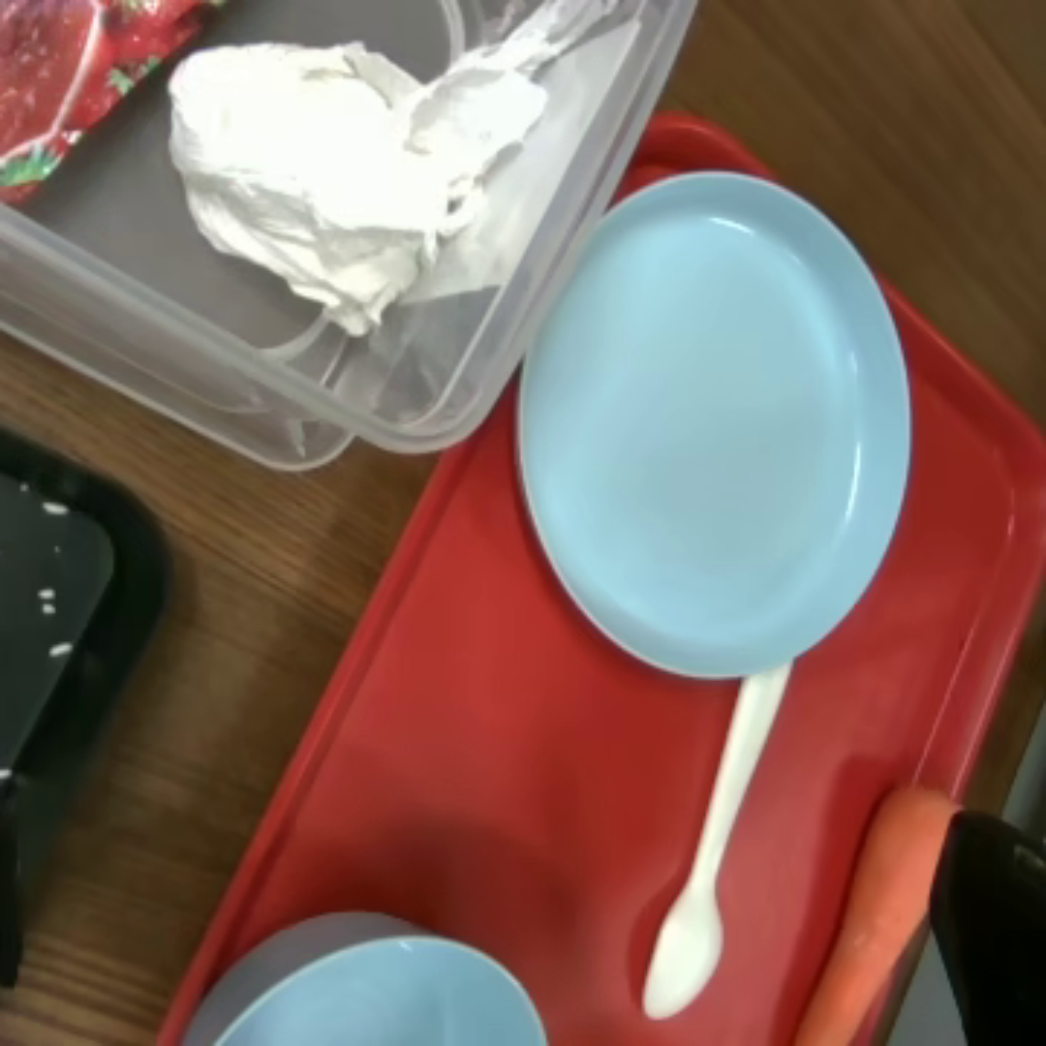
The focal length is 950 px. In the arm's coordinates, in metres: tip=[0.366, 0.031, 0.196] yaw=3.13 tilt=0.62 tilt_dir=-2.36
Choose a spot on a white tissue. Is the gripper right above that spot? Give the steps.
White tissue: pixel (338, 155)
Spot straight below the gripper: (169, 619)
Offset right in the picture ≈ 0.034 m
Offset up in the picture ≈ 0.123 m
Picture right, in the arm's axes = (cos(yaw), sin(yaw)) = (cos(3.13), sin(3.13)) = (-1.000, 0.012)
Picture up, in the arm's axes = (-sin(yaw), cos(yaw)) = (-0.012, -1.000)
Move = offset right × picture right + offset up × picture up = 0.034 × (-1.000, 0.012) + 0.123 × (-0.012, -1.000) = (-0.035, -0.123) m
New position = tip + move = (0.366, 0.031) + (-0.035, -0.123) = (0.331, -0.092) m
Length of the move = √((-0.035)² + (-0.123)²) = 0.128 m
Lined up (within 0.02 m)? 0.128 ≥ 0.02, so no
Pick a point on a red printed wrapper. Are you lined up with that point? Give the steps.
Red printed wrapper: pixel (71, 47)
Spot straight below the gripper: (169, 619)
Offset right in the picture ≈ -0.028 m
Offset up in the picture ≈ 0.154 m
Picture right, in the arm's axes = (cos(yaw), sin(yaw)) = (cos(3.13), sin(3.13)) = (-1.000, 0.012)
Picture up, in the arm's axes = (-sin(yaw), cos(yaw)) = (-0.012, -1.000)
Move = offset right × picture right + offset up × picture up = -0.028 × (-1.000, 0.012) + 0.154 × (-0.012, -1.000) = (0.026, -0.154) m
New position = tip + move = (0.366, 0.031) + (0.026, -0.154) = (0.392, -0.123) m
Length of the move = √(0.026² + (-0.154)²) = 0.156 m
Lined up (within 0.02 m)? 0.156 ≥ 0.02, so no
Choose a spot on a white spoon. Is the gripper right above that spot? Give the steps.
White spoon: pixel (687, 957)
Spot straight below the gripper: (169, 619)
Offset right in the picture ≈ 0.193 m
Offset up in the picture ≈ -0.142 m
Picture right, in the arm's axes = (cos(yaw), sin(yaw)) = (cos(3.13), sin(3.13)) = (-1.000, 0.012)
Picture up, in the arm's axes = (-sin(yaw), cos(yaw)) = (-0.012, -1.000)
Move = offset right × picture right + offset up × picture up = 0.193 × (-1.000, 0.012) + (-0.142) × (-0.012, -1.000) = (-0.191, 0.144) m
New position = tip + move = (0.366, 0.031) + (-0.191, 0.144) = (0.175, 0.175) m
Length of the move = √((-0.191)² + 0.144²) = 0.239 m
Lined up (within 0.02 m)? 0.239 ≥ 0.02, so no
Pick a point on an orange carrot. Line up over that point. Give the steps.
Orange carrot: pixel (884, 905)
Spot straight below the gripper: (169, 619)
Offset right in the picture ≈ 0.287 m
Offset up in the picture ≈ -0.134 m
Picture right, in the arm's axes = (cos(yaw), sin(yaw)) = (cos(3.13), sin(3.13)) = (-1.000, 0.012)
Picture up, in the arm's axes = (-sin(yaw), cos(yaw)) = (-0.012, -1.000)
Move = offset right × picture right + offset up × picture up = 0.287 × (-1.000, 0.012) + (-0.134) × (-0.012, -1.000) = (-0.285, 0.137) m
New position = tip + move = (0.366, 0.031) + (-0.285, 0.137) = (0.081, 0.168) m
Length of the move = √((-0.285)² + 0.137²) = 0.316 m
Lined up to begin with (within 0.02 m)? 0.316 ≥ 0.02, so no
